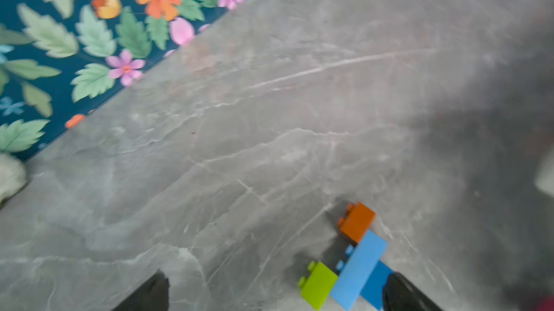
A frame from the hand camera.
which way from the blue brick seen at (369,250) are the jaws in the image, right or left? left
Name the horizontal side of the orange brick seen at (354,225), as seen in the picture, where the gripper is. left
Would the gripper fingertips undershoot the blue brick seen at (369,250) given a forward move of 40 mm? Answer yes or no. yes
Moving 200 mm along the pointing direction, do the gripper's fingertips overshoot the orange brick seen at (354,225)? Answer yes or no. yes
